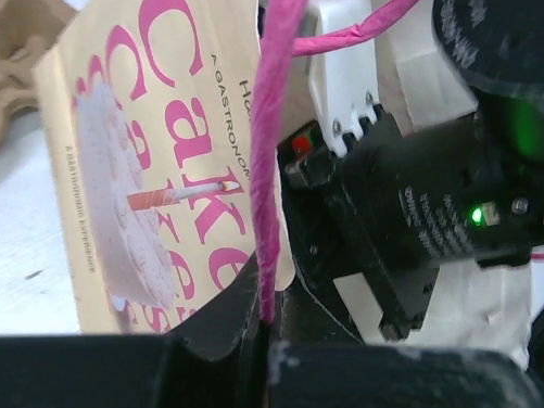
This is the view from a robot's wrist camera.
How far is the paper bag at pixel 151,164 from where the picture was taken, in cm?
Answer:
It's 18.1 cm away.
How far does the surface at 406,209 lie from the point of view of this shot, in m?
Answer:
About 0.155 m from the camera.
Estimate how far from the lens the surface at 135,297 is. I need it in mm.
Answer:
The camera is 214 mm from the surface at 135,297.
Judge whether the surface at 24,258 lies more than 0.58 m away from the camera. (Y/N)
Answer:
N
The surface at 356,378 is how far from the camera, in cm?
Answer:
3.1 cm.
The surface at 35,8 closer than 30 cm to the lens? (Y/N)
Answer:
N
